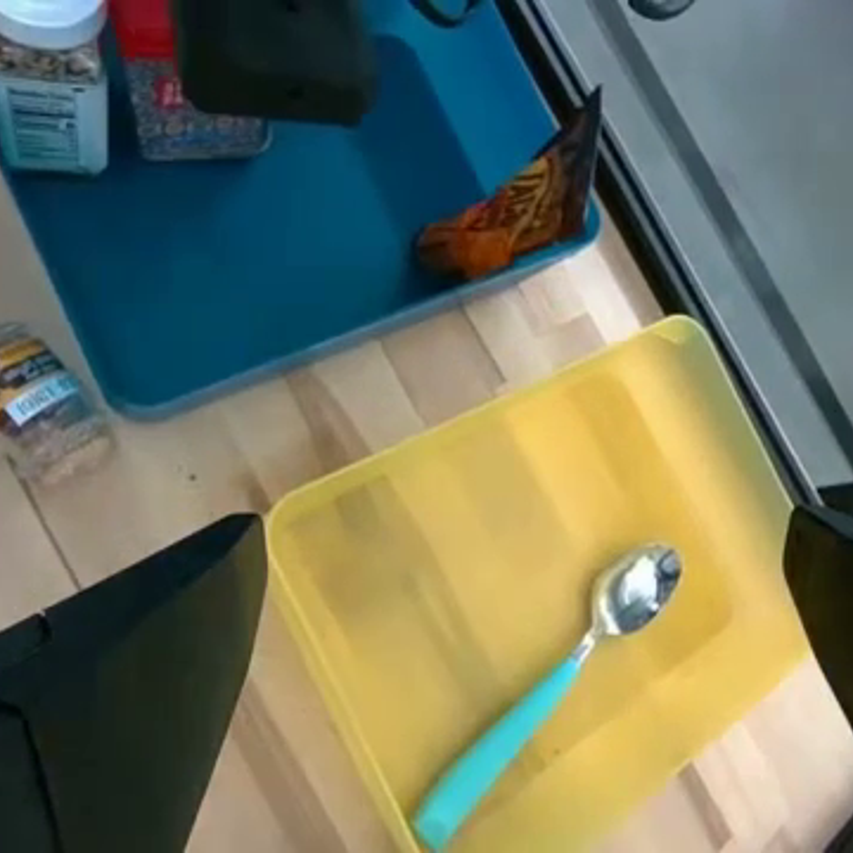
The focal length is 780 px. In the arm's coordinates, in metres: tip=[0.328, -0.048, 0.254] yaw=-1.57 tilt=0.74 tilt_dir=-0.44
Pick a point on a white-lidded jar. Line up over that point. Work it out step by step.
White-lidded jar: at (41, 50)
Spot straight below the gripper: (281, 624)
Gap right in the picture: about -0.114 m
Gap up in the picture: about 0.195 m
Picture right, in the arm's axes = (cos(yaw), sin(yaw)) = (cos(-1.57), sin(-1.57)) = (0.001, -1.000)
Picture up, in the arm's axes = (-sin(yaw), cos(yaw)) = (1.000, 0.001)
Move = gap right * picture right + gap up * picture up = -0.114 * (0.001, -1.000) + 0.195 * (1.000, 0.001) = (0.195, 0.114) m
Goal = tip + move = (0.328, -0.048) + (0.195, 0.114) = (0.523, 0.066) m
Distance to move = sqrt(0.195^2 + 0.114^2) = 0.226 m
Already lined up (within 0.02 m)? 0.226 >= 0.02, so no
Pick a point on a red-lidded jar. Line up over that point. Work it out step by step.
Red-lidded jar: at (183, 133)
Spot straight below the gripper: (281, 624)
Gap right in the picture: about -0.066 m
Gap up in the picture: about 0.215 m
Picture right, in the arm's axes = (cos(yaw), sin(yaw)) = (cos(-1.57), sin(-1.57)) = (0.001, -1.000)
Picture up, in the arm's axes = (-sin(yaw), cos(yaw)) = (1.000, 0.001)
Move = gap right * picture right + gap up * picture up = -0.066 * (0.001, -1.000) + 0.215 * (1.000, 0.001) = (0.215, 0.066) m
Goal = tip + move = (0.328, -0.048) + (0.215, 0.066) = (0.543, 0.018) m
Distance to move = sqrt(0.215^2 + 0.066^2) = 0.225 m
Already lined up (within 0.02 m)? 0.225 >= 0.02, so no
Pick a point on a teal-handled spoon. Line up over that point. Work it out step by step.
Teal-handled spoon: at (636, 581)
Spot straight below the gripper: (281, 624)
Gap right in the picture: about 0.184 m
Gap up in the picture: about 0.026 m
Picture right, in the arm's axes = (cos(yaw), sin(yaw)) = (cos(-1.57), sin(-1.57)) = (0.001, -1.000)
Picture up, in the arm's axes = (-sin(yaw), cos(yaw)) = (1.000, 0.001)
Move = gap right * picture right + gap up * picture up = 0.184 * (0.001, -1.000) + 0.026 * (1.000, 0.001) = (0.026, -0.184) m
Goal = tip + move = (0.328, -0.048) + (0.026, -0.184) = (0.354, -0.232) m
Distance to move = sqrt(0.026^2 + (-0.184)^2) = 0.186 m
Already lined up (within 0.02 m)? 0.186 >= 0.02, so no
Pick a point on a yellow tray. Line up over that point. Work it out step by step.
Yellow tray: at (441, 546)
Spot straight below the gripper: (281, 624)
Gap right in the picture: about 0.077 m
Gap up in the picture: about 0.041 m
Picture right, in the arm's axes = (cos(yaw), sin(yaw)) = (cos(-1.57), sin(-1.57)) = (0.001, -1.000)
Picture up, in the arm's axes = (-sin(yaw), cos(yaw)) = (1.000, 0.001)
Move = gap right * picture right + gap up * picture up = 0.077 * (0.001, -1.000) + 0.041 * (1.000, 0.001) = (0.041, -0.077) m
Goal = tip + move = (0.328, -0.048) + (0.041, -0.077) = (0.369, -0.125) m
Distance to move = sqrt(0.041^2 + (-0.077)^2) = 0.087 m
Already lined up (within 0.02 m)? 0.087 >= 0.02, so no
